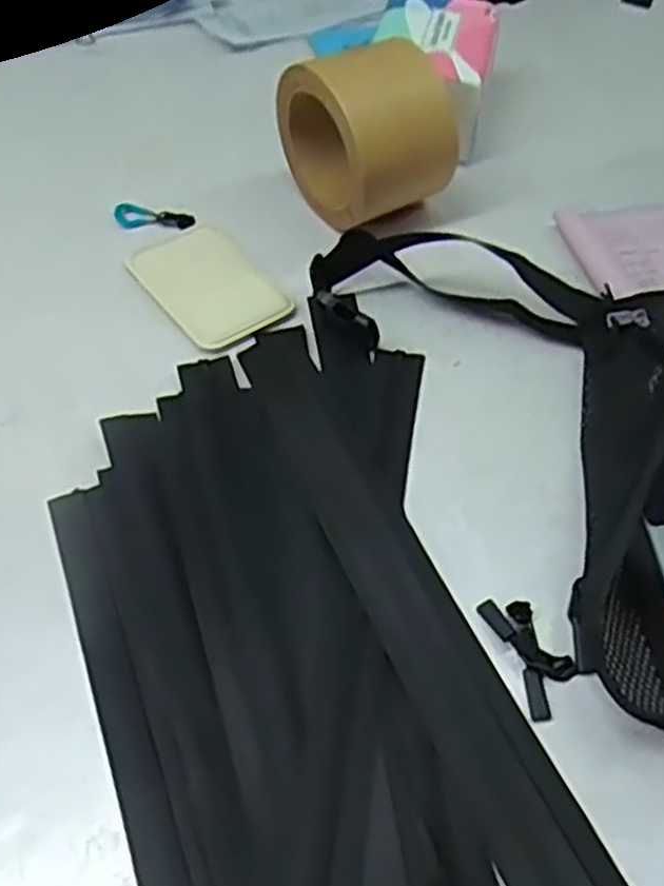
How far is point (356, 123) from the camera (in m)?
0.51
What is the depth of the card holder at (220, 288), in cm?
52.9
